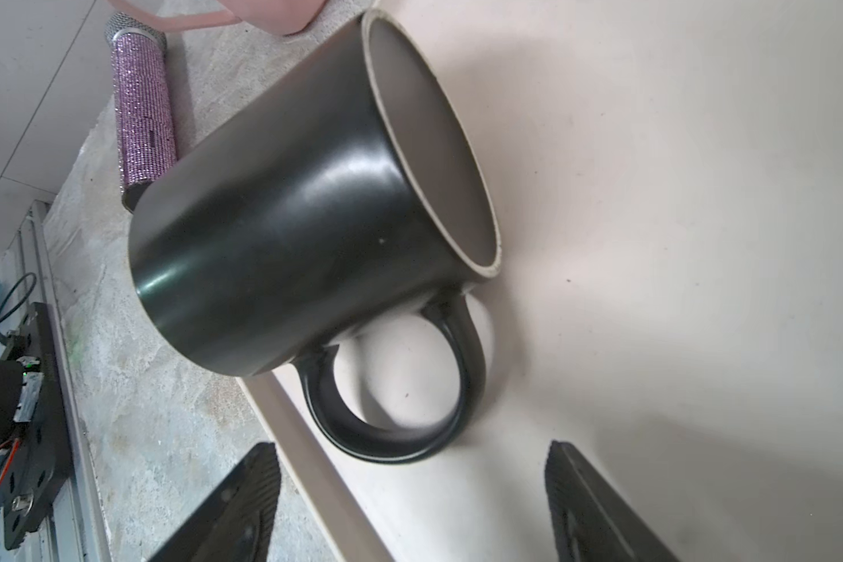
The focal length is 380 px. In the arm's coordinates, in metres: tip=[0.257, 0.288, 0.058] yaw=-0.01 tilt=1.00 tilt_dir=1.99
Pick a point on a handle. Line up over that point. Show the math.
Handle: at (400, 445)
Going straight down, the gripper lands at: (470, 454)
Gap right in the image ≈ -0.019 m
Gap up in the image ≈ 0.003 m
Image right, in the arm's axes = (cos(yaw), sin(yaw)) = (cos(-0.01), sin(-0.01)) = (1.000, -0.010)
Image up, in the arm's axes = (-sin(yaw), cos(yaw)) = (0.010, 1.000)
Move = gap right × image right + gap up × image up = -0.019 × (1.000, -0.010) + 0.003 × (0.010, 1.000) = (-0.019, 0.003) m
New position = tip + move = (0.257, 0.288) + (-0.019, 0.003) = (0.238, 0.291) m
Length of the move = √((-0.019)² + 0.003²) = 0.019 m
Lined up already (within 0.02 m)? 0.019 < 0.02, so yes
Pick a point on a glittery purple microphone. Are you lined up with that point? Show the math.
Glittery purple microphone: at (144, 116)
Going straight down, the gripper lands at: (470, 454)
Gap right in the image ≈ -0.240 m
Gap up in the image ≈ 0.214 m
Image right, in the arm's axes = (cos(yaw), sin(yaw)) = (cos(-0.01), sin(-0.01)) = (1.000, -0.010)
Image up, in the arm's axes = (-sin(yaw), cos(yaw)) = (0.010, 1.000)
Move = gap right × image right + gap up × image up = -0.240 × (1.000, -0.010) + 0.214 × (0.010, 1.000) = (-0.238, 0.216) m
New position = tip + move = (0.257, 0.288) + (-0.238, 0.216) = (0.019, 0.504) m
Length of the move = √((-0.238)² + 0.216²) = 0.321 m
Lined up (within 0.02 m)? 0.321 ≥ 0.02, so no
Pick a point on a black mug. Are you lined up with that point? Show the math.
Black mug: at (320, 221)
Going straight down, the gripper lands at: (470, 454)
Gap right in the image ≈ -0.003 m
Gap up in the image ≈ 0.050 m
Image right, in the arm's axes = (cos(yaw), sin(yaw)) = (cos(-0.01), sin(-0.01)) = (1.000, -0.010)
Image up, in the arm's axes = (-sin(yaw), cos(yaw)) = (0.010, 1.000)
Move = gap right × image right + gap up × image up = -0.003 × (1.000, -0.010) + 0.050 × (0.010, 1.000) = (-0.003, 0.050) m
New position = tip + move = (0.257, 0.288) + (-0.003, 0.050) = (0.254, 0.338) m
Length of the move = √((-0.003)² + 0.050²) = 0.050 m
Lined up (within 0.02 m)? 0.050 ≥ 0.02, so no
